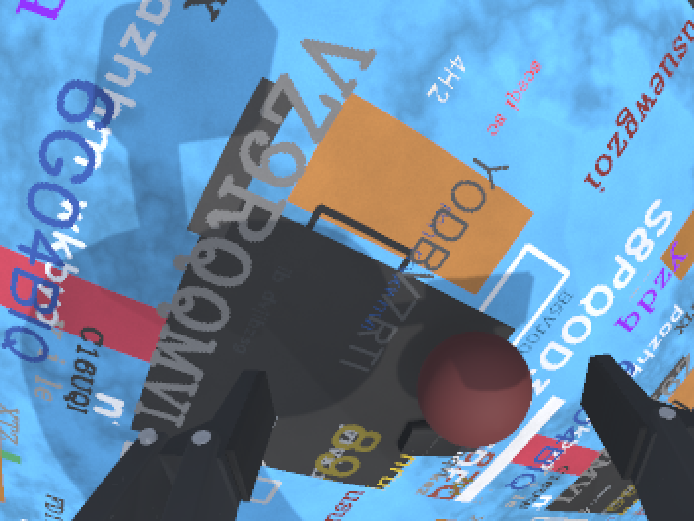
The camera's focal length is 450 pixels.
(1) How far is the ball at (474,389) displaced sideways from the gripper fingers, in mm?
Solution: Right by 15 mm.
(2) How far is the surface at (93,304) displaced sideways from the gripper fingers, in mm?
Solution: Left by 113 mm.
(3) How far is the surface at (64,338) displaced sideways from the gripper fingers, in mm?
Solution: Left by 130 mm.
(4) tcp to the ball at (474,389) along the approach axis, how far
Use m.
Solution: 0.012 m.
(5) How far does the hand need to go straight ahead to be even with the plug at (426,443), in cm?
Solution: 4.6 cm.
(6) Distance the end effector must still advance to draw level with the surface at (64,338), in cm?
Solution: 1.0 cm.
